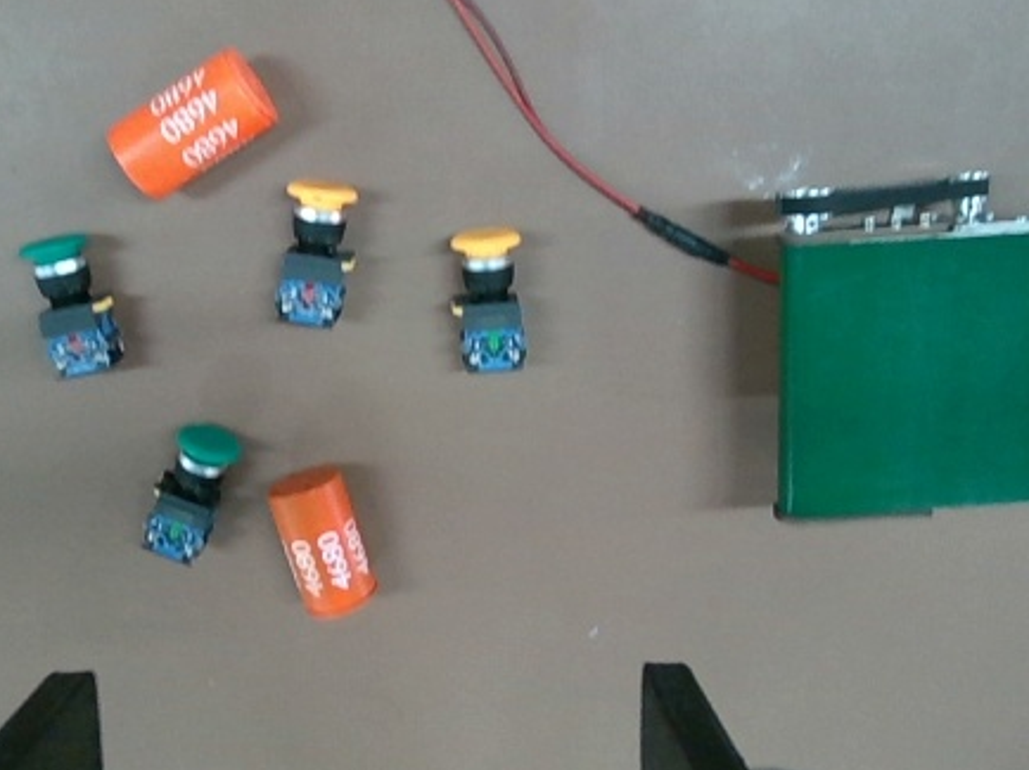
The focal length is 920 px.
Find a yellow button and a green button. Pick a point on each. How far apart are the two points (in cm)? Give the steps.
Yellow button: at (477, 242), depth ≈ 50.4 cm
Green button: at (207, 444), depth ≈ 53.8 cm
Offset across the image ≈ 19.4 cm
Depth offset = 53.8 - 50.4 = 3.4 cm
Straight-line distance = √(offset across the image² + depth offset²) = √(19.4² + 3.4²) = 19.7 cm
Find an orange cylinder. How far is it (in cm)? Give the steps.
Pixel: (214, 107)
Opposite edges: (124, 168), (260, 81)
Apparent size = √((260 - 124)² + (168 - 81)²) = 161 px
Actual size ≈ 8.5 cm
Depth = focal length · actual size / apparent size = 920 · 8.5 / 161 = 48.6 cm
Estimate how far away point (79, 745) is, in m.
0.14
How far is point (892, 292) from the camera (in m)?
0.47
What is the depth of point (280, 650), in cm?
59.4
